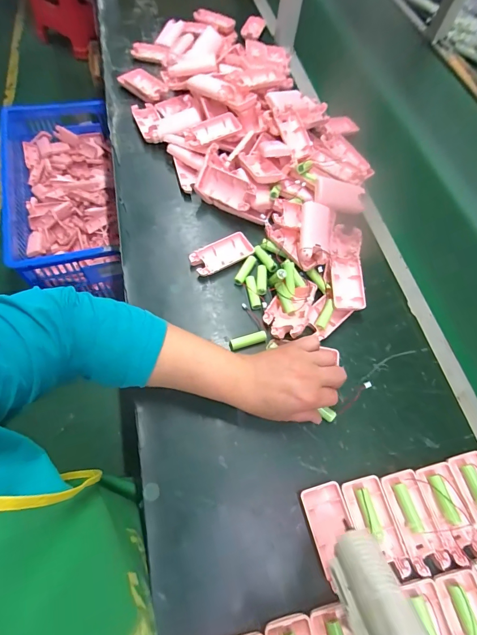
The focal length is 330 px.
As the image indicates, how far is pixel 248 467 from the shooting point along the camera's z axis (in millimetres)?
379

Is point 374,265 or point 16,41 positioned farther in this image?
point 16,41

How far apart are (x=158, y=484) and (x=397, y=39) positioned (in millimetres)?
1255

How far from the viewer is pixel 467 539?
0.36 m

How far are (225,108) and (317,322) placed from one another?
41.2 centimetres

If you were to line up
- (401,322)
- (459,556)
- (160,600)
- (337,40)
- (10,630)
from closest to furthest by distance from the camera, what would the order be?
(10,630) → (160,600) → (459,556) → (401,322) → (337,40)

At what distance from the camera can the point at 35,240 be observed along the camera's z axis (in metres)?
1.01

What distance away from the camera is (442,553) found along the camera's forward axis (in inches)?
13.84

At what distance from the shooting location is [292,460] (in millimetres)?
387

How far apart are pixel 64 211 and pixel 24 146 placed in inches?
13.23

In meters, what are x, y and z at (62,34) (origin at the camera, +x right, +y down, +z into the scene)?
(-1.127, -1.814, 2.096)

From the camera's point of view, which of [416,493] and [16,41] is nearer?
[416,493]

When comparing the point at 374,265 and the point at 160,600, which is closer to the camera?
the point at 160,600

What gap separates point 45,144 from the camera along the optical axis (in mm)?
1228

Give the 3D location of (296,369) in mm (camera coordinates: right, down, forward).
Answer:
(63, 57, 355)

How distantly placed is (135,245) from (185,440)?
30.3cm

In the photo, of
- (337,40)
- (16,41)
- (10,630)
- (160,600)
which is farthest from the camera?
(16,41)

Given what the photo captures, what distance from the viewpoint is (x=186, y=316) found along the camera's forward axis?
454 millimetres

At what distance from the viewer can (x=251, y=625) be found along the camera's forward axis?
316mm

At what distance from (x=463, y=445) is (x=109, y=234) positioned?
3.607 ft

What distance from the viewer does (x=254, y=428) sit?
1.314 feet

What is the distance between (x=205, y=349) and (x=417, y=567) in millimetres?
319

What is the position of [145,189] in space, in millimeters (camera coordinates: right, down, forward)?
(-159, -218, 558)
